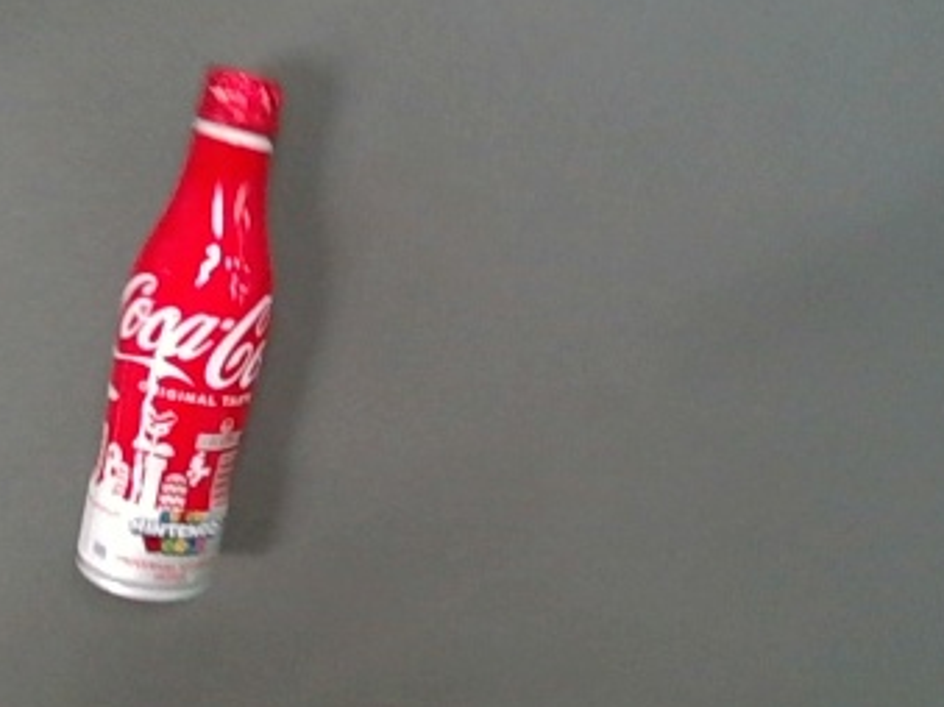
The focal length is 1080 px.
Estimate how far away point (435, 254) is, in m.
0.40
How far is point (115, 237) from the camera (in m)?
0.40
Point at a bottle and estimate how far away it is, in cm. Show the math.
Location: (196, 296)
Endpoints: (145, 600), (236, 71)
Apparent size = sqrt((236 - 145)^2 + (600 - 71)^2) = 537 px
Actual size ≈ 18.7 cm
Distance = focal length * actual size / apparent size = 1080 * 18.7 / 537 = 37.6 cm
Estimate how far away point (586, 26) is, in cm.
38.0
